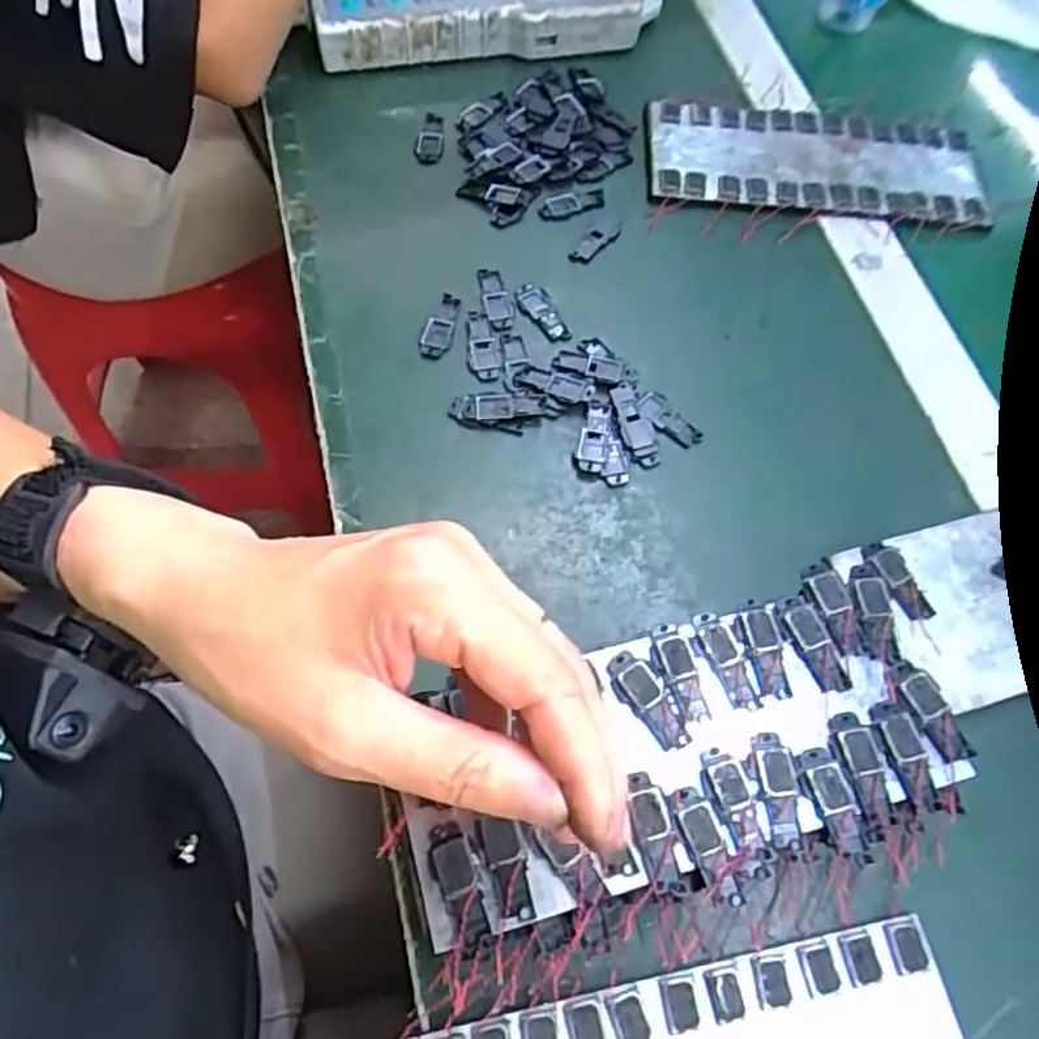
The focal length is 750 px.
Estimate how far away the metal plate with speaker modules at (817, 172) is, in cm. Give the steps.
Opposite edges: (648, 149), (982, 183)
Actual size ~ 20.3 cm
Size in the image = sqrt((982 - 648)**2 + (183 - 149)**2) = 336 px
Distance from the camera = focal length * actual size / size in the image = 750 * 20.3 / 336 = 45.3 cm
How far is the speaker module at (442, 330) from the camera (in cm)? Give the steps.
Opposite edges: (455, 297), (426, 359)
Actual size ~ 3.5 cm
Size in the image = sqrt((455 - 426)**2 + (359 - 297)**2) = 68 px
Distance from the camera = focal length * actual size / size in the image = 750 * 3.5 / 68 = 38.6 cm
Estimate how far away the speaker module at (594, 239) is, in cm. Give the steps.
Opposite edges: (570, 261), (619, 221)
Actual size ~ 3.5 cm
Size in the image = sqrt((619 - 570)**2 + (261 - 221)**2) = 63 px
Distance from the camera = focal length * actual size / size in the image = 750 * 3.5 / 63 = 41.7 cm
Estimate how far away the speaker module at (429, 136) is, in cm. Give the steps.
Opposite edges: (434, 113), (424, 165)
Actual size ~ 3.1 cm
Size in the image = sqrt((434 - 424)**2 + (165 - 113)**2) = 53 px
Distance from the camera = focal length * actual size / size in the image = 750 * 3.1 / 53 = 43.9 cm
